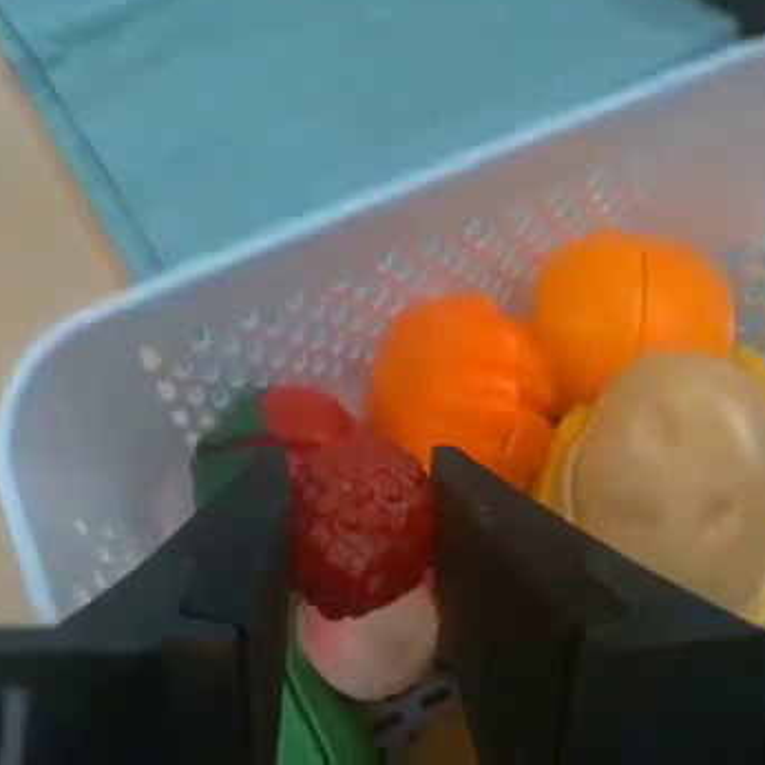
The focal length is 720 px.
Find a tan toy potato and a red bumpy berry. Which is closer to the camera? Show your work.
Tan toy potato: pixel (679, 476), depth ≈ 13.5 cm
Red bumpy berry: pixel (363, 509), depth ≈ 10.0 cm
Comparison: 10.0 < 13.5
Answer: red bumpy berry
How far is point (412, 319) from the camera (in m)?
0.175
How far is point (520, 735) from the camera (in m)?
0.071
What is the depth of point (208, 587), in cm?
6.4
